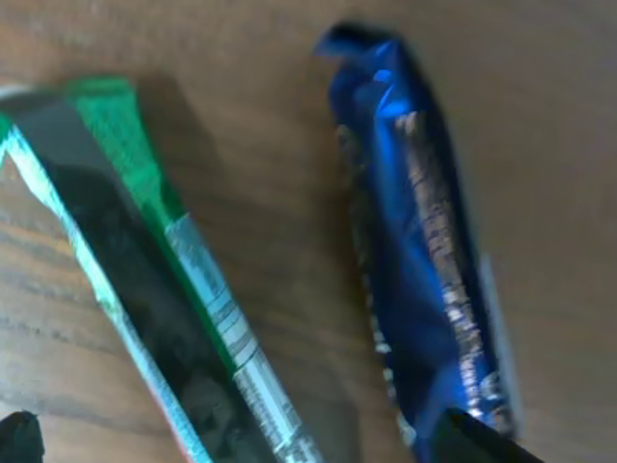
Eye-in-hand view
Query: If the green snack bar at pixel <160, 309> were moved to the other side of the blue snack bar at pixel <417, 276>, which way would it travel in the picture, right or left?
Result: right
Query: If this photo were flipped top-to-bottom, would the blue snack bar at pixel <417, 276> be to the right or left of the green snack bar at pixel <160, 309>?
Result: right
